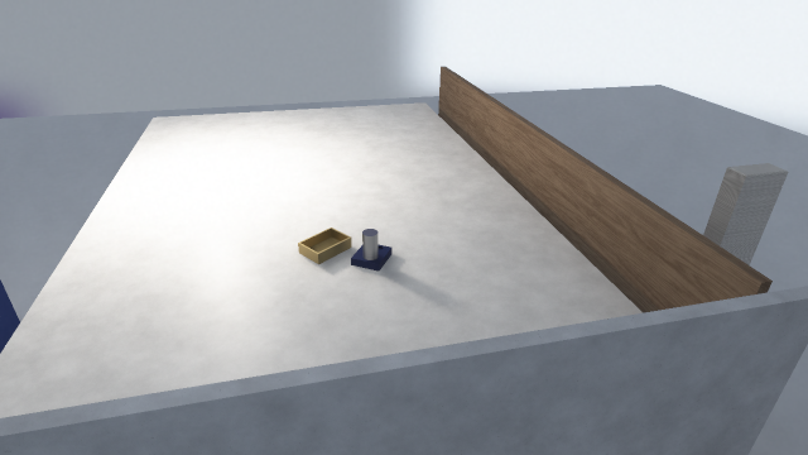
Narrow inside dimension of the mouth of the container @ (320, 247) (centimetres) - 5.8 centimeters
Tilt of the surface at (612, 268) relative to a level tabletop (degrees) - 90°
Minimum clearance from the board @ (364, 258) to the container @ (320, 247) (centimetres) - 2.9 centimeters
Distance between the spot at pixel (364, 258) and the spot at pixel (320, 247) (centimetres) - 12.0 centimeters
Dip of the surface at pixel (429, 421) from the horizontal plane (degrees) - 90°
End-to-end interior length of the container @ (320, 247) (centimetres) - 8.6 centimeters
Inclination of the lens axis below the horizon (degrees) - 29°
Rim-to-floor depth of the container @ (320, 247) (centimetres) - 2.2 centimeters
